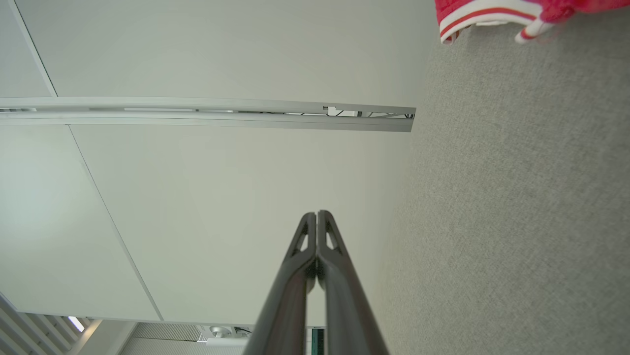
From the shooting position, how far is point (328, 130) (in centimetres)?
69.1

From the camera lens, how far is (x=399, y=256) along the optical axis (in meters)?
0.394

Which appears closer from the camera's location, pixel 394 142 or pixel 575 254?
pixel 575 254

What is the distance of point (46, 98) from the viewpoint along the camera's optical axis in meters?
0.651

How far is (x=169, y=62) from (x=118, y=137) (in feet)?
0.925

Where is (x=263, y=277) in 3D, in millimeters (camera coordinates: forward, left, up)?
(995, 205, -331)

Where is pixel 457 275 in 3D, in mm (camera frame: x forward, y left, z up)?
(225, -136, -74)

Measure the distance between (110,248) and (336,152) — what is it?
3.051 ft

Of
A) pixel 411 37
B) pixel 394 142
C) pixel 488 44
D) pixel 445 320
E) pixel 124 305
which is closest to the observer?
pixel 488 44

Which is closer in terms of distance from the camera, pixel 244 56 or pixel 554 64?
pixel 554 64

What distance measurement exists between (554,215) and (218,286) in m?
1.105

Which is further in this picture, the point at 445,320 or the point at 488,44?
the point at 445,320

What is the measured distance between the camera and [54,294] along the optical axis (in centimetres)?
106.3

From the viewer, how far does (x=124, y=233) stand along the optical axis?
891mm

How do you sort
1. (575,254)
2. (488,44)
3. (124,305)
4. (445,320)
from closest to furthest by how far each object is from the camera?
(575,254)
(488,44)
(445,320)
(124,305)

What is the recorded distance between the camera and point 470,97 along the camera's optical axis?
218 mm

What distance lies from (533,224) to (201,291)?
1156 millimetres

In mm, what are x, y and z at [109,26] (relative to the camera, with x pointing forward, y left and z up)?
(575, 502, 421)

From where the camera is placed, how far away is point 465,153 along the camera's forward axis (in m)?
0.222

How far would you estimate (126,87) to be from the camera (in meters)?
0.651

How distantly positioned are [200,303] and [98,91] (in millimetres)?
881

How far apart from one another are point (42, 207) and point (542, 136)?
1297 mm

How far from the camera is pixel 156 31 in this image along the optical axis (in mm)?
580
